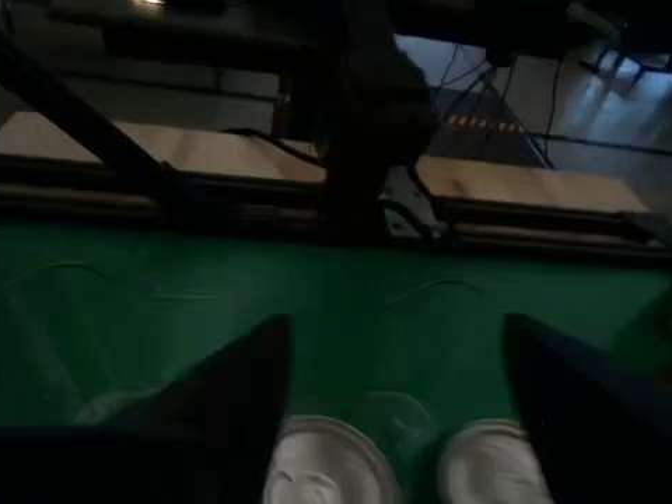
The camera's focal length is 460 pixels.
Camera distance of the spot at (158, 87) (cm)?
203.0 centimetres, roughly.
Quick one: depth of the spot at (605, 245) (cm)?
I'd say 48.1 centimetres.
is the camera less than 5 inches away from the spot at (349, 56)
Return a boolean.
False
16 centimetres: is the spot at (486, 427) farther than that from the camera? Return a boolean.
True
